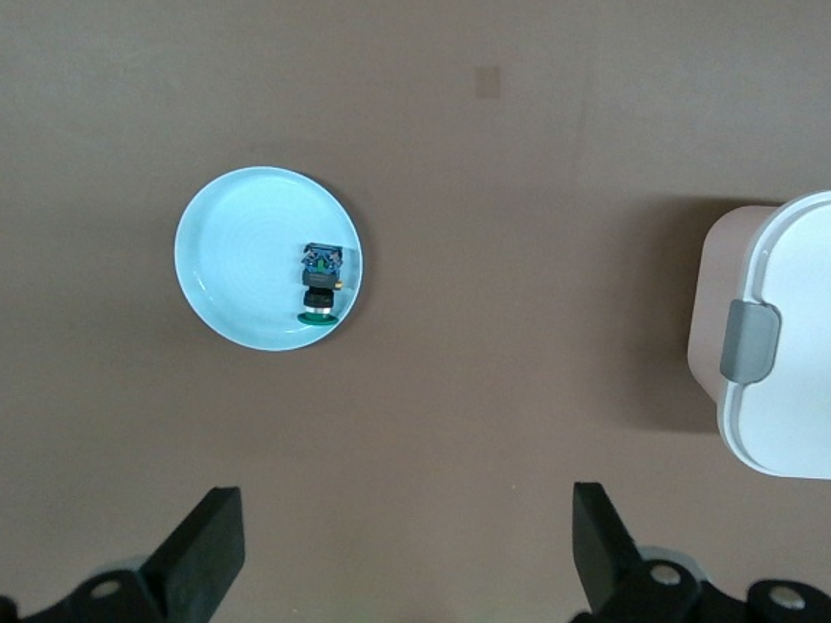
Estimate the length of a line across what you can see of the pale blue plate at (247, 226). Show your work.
Physical size ≈ 18.4 cm
Opposite edges: (268, 168), (268, 350)
Size in the image = 350 - 168 = 182 px
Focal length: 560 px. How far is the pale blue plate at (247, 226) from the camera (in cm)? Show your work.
Distance from the camera = focal length * physical size / size in the image = 560 * 18.4 / 182 = 56.6 cm
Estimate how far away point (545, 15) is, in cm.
52.1
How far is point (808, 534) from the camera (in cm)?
64.8
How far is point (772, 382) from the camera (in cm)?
43.2
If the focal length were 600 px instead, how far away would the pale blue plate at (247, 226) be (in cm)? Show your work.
Distance from the camera = focal length * physical size / size in the image = 600 * 18.4 / 182 = 60.7 cm
